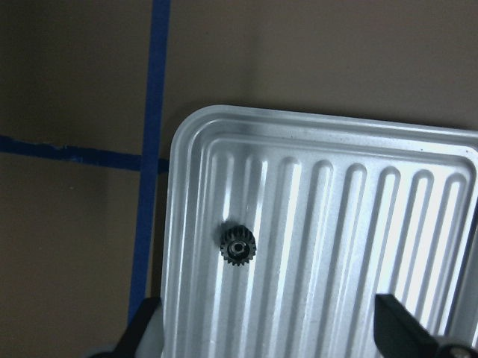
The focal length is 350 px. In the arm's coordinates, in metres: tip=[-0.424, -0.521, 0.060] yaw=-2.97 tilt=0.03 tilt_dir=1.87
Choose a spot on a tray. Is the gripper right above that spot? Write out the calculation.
Tray: at (299, 122)
Spot straight below the gripper: (259, 257)
Gap right in the picture ~ 0.025 m
Gap up in the picture ~ 0.083 m
Picture right, in the arm's axes = (cos(yaw), sin(yaw)) = (cos(-2.97), sin(-2.97)) = (-0.985, -0.171)
Picture up, in the arm's axes = (-sin(yaw), cos(yaw)) = (0.171, -0.985)
Move = gap right * picture right + gap up * picture up = 0.025 * (-0.985, -0.171) + 0.083 * (0.171, -0.985) = (-0.010, -0.086) m
New position = tip + move = (-0.424, -0.521) + (-0.010, -0.086) = (-0.434, -0.607) m
Length of the move = sqrt((-0.010)**2 + (-0.086)**2) = 0.087 m
Lined up (within 0.02 m)? 0.087 >= 0.02, so no
